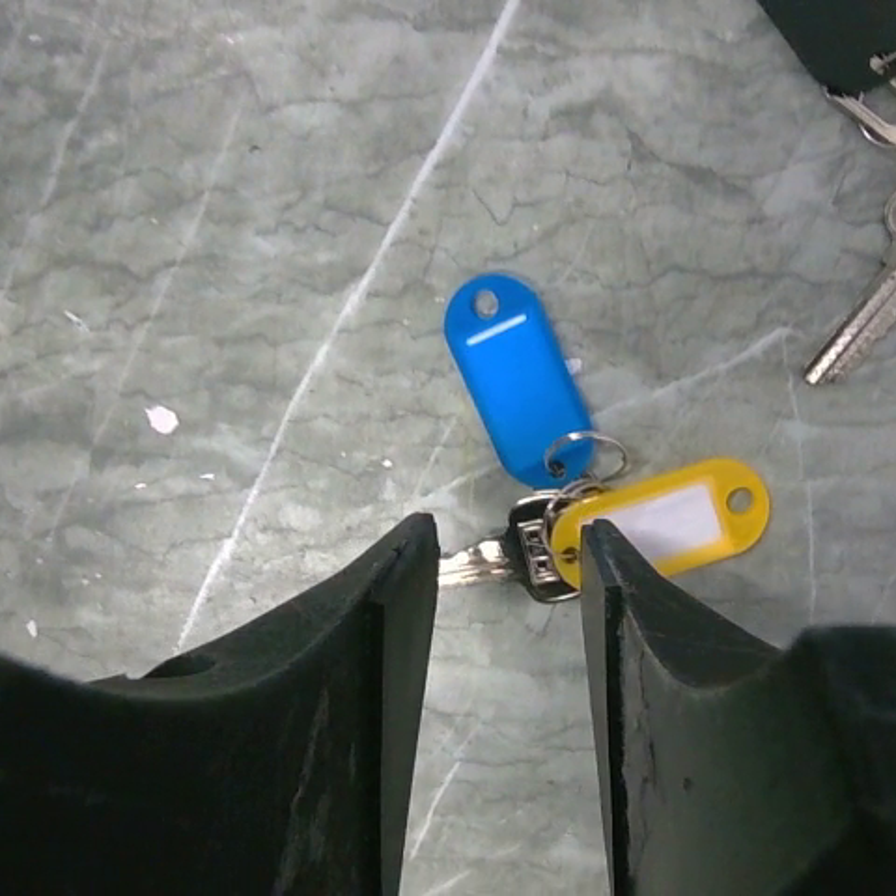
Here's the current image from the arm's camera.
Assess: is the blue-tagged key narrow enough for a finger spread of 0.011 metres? No
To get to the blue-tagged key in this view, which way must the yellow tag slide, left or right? Left
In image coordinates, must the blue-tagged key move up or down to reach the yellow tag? Down
